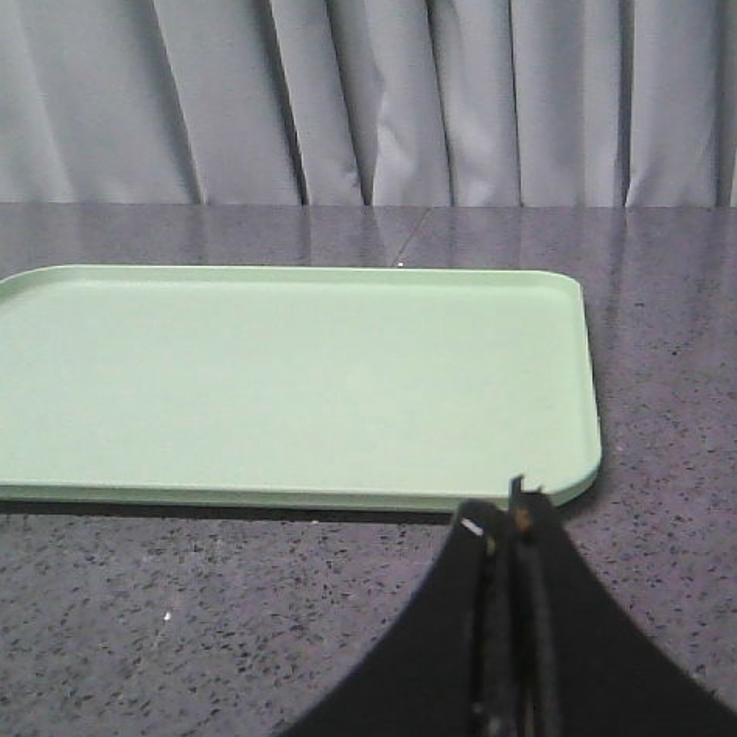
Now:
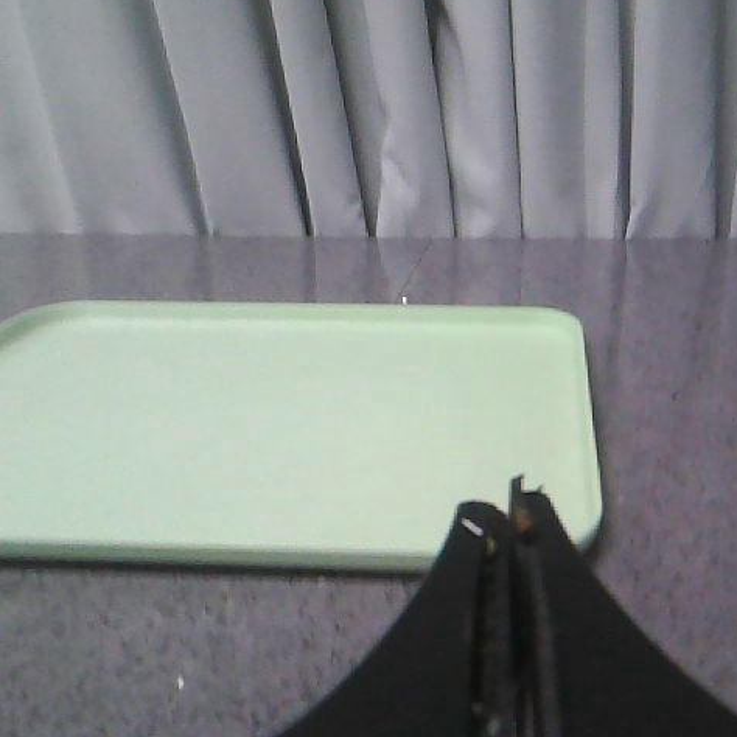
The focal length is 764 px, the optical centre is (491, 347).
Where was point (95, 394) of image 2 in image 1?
[85, 349]
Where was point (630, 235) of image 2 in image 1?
[630, 203]
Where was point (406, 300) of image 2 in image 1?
[403, 264]
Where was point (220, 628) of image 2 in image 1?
[208, 566]
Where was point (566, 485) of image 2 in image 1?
[565, 435]
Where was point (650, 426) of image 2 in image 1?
[650, 380]
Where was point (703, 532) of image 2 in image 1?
[704, 477]
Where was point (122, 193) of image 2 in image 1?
[115, 162]
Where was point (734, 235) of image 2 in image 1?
[735, 203]
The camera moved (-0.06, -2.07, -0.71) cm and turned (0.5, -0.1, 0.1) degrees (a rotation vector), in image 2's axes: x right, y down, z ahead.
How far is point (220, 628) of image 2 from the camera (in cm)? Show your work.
In image 1: (208, 566)
Lens distortion: small
Corrected for the turn = (208, 566) rotated by (-0.5, 0.1, -0.1) degrees = (209, 574)
Shift in y = 574 − 628 = -54 px
Pixels from centre = 574 − 347 = 227 px
Depth = (focal length × move down − pixels from centre × move ahead) ÷ shift = (764 × (-2.07) − 227 × (-0.71)) ÷ (-54) = (-1581.48 − (-161.17)) ÷ (-54) = -1420.31 ÷ (-54) = 26.3 cm
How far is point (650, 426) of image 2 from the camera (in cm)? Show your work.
In image 1: (650, 380)
Lens distortion: small
Corrected for the turn = (650, 380) rotated by (-0.5, 0.1, -0.1) degrees = (652, 386)
Shift in y = 386 − 426 = -40 px
Pixels from centre = 386 − 347 = 39 px
Depth = (focal length × move down − pixels from centre × move ahead) ÷ shift = (764 × (-2.07) − 39 × (-0.71)) ÷ (-40) = (-1581.48 − (-27.69)) ÷ (-40) = -1553.79 ÷ (-40) = 38.8 cm
